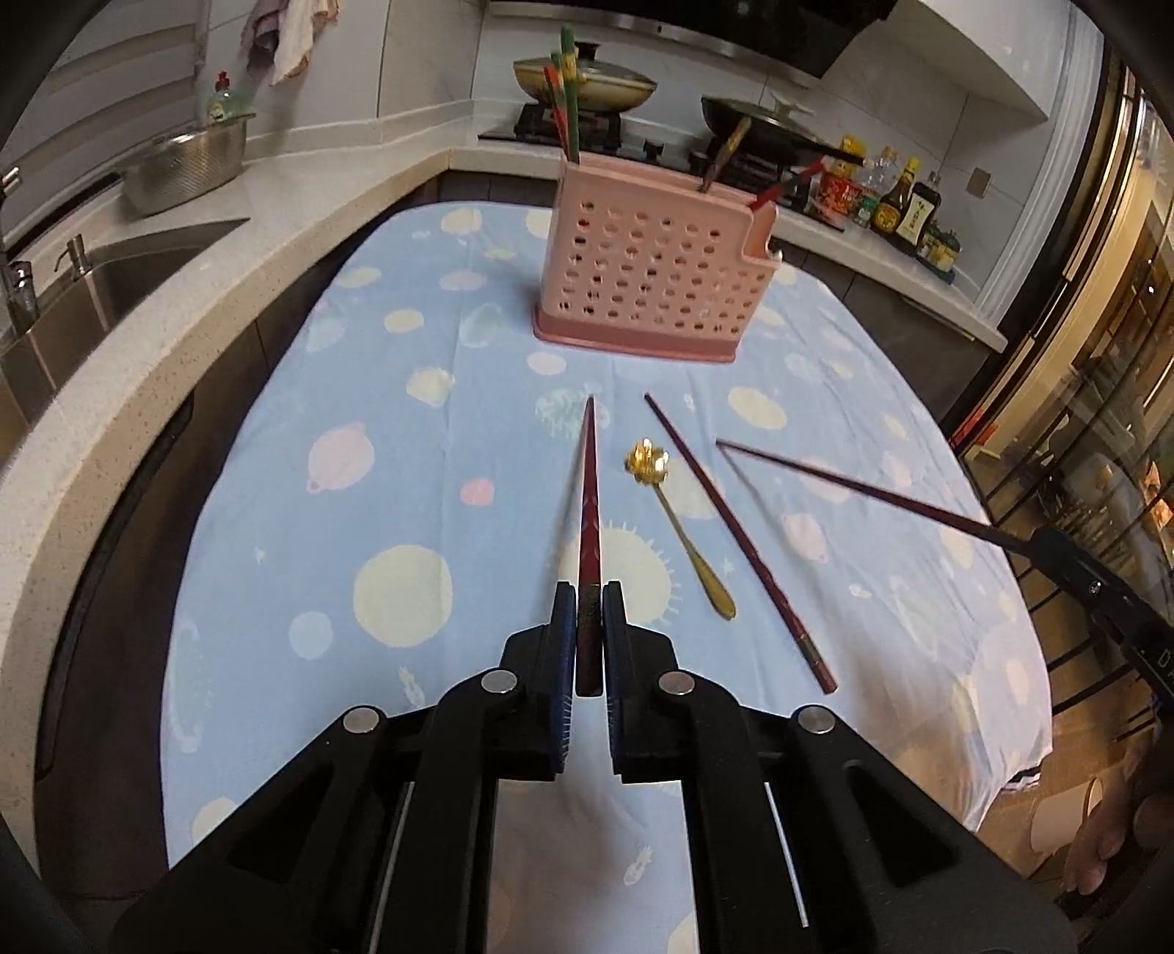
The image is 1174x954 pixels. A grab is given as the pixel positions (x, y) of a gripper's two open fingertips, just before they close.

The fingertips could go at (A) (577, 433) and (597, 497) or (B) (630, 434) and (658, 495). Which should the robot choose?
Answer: B

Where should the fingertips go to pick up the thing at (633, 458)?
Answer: [[606, 464], [682, 460]]

